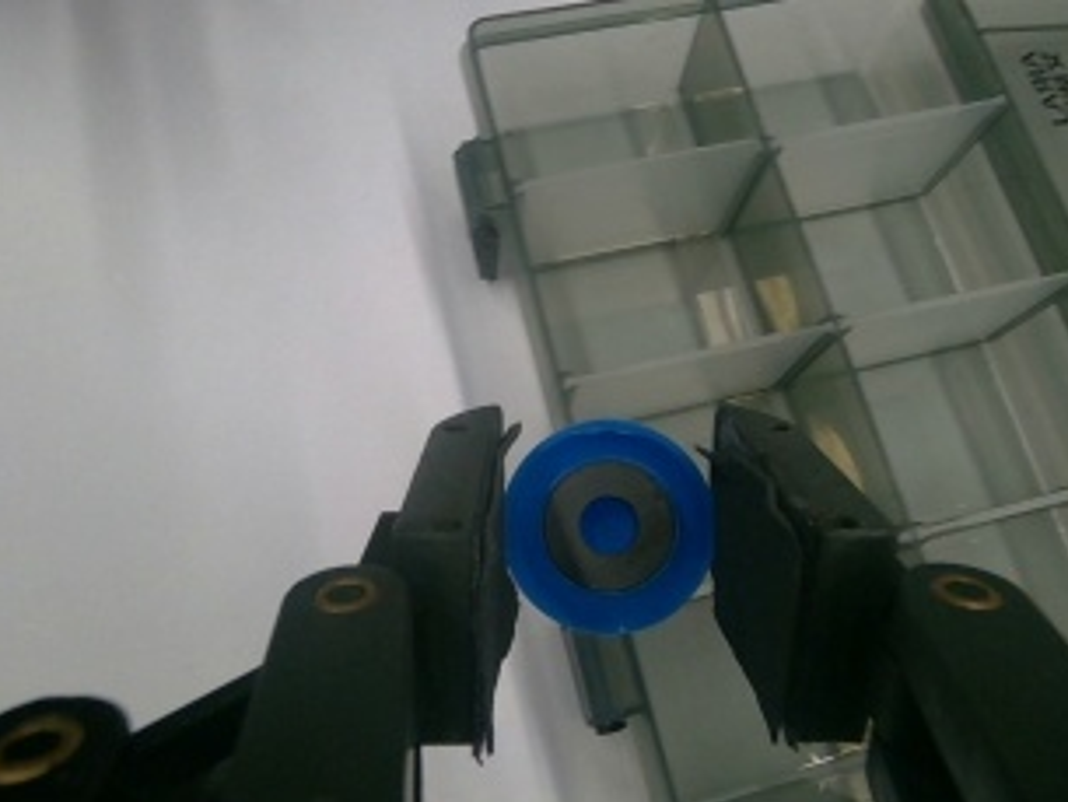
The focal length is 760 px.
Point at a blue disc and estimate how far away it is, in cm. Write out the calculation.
Position in the image: (590, 446)
Edge pixels: (609, 422), (609, 632)
Size in the image = 632 − 422 = 210 px
True size ≈ 2.4 cm
Distance = focal length × true size ÷ size in the image = 760 × 2.4 ÷ 210 = 8.7 cm
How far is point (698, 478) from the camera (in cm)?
8.8
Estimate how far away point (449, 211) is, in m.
0.220
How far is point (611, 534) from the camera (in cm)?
8.8
